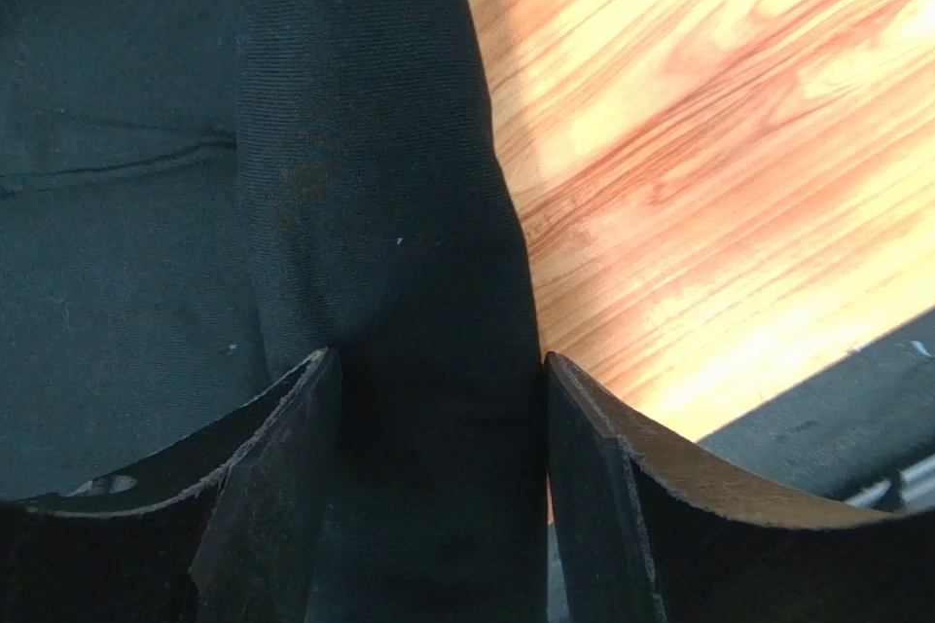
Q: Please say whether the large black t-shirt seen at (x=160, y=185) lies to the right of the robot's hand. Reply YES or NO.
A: NO
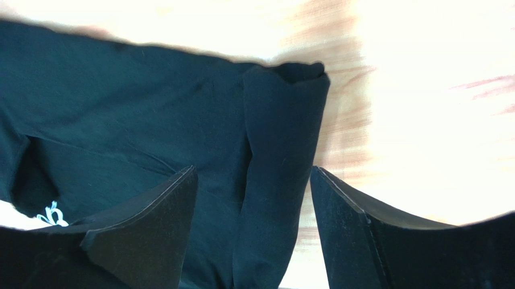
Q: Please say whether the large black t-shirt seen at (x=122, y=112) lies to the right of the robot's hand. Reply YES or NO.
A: NO
